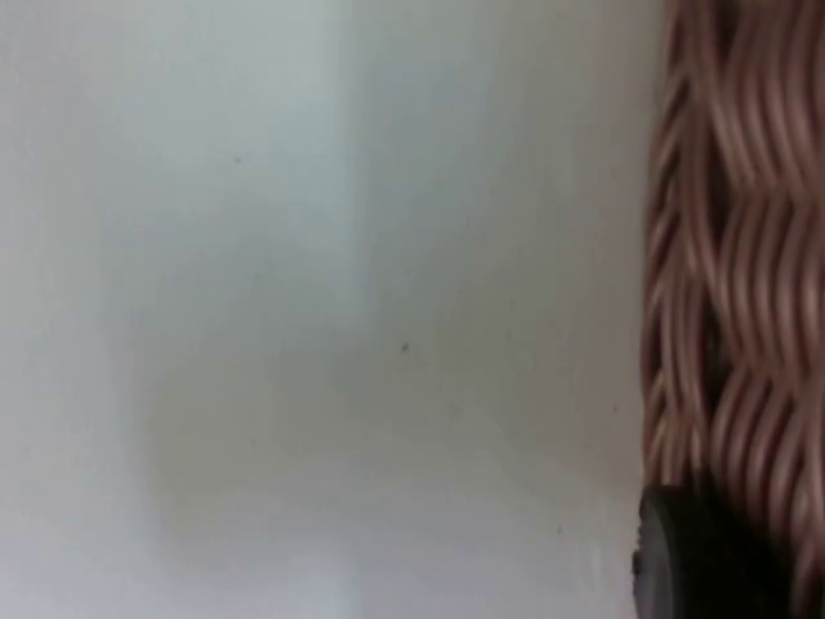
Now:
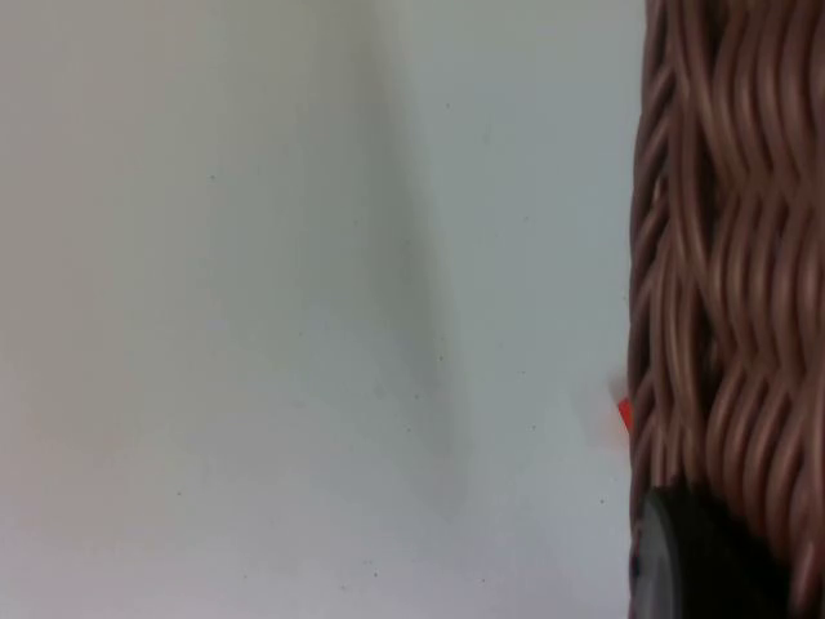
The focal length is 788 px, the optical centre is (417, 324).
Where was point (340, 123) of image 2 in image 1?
out of view
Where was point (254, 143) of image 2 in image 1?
out of view
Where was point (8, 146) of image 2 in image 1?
out of view
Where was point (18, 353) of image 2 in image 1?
out of view
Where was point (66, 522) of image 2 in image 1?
[175, 400]
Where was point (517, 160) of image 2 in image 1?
out of view
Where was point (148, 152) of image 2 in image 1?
out of view
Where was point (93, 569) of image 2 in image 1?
[248, 501]
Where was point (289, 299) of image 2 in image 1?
out of view
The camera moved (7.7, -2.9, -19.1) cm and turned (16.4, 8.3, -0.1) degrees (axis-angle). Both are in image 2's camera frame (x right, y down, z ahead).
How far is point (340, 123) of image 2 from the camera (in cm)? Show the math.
In image 1: out of view, so can't triangulate
Depth by eye: about 37.4 cm
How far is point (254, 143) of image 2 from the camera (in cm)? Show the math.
In image 1: out of view, so can't triangulate
Depth by eye: about 35.2 cm
